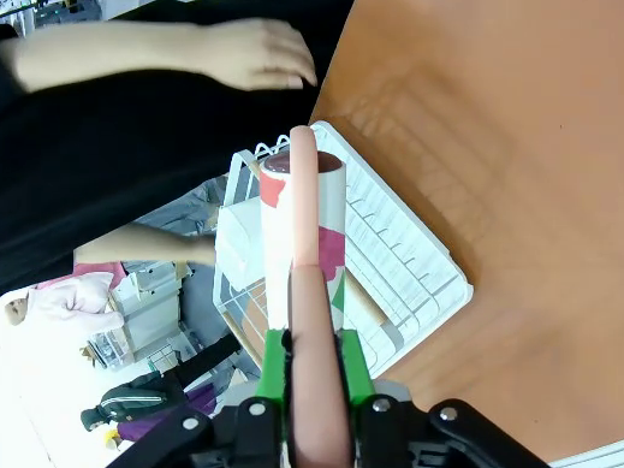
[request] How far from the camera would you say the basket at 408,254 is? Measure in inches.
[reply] 21.9 inches
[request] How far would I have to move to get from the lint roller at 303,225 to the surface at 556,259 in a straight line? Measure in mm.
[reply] 327 millimeters
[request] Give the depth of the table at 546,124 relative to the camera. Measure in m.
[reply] 0.346 meters
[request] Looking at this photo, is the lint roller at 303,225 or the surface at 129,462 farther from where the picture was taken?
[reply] the lint roller at 303,225
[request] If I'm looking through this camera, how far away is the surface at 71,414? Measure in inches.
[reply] 158.3 inches
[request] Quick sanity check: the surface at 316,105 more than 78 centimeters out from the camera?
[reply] nope
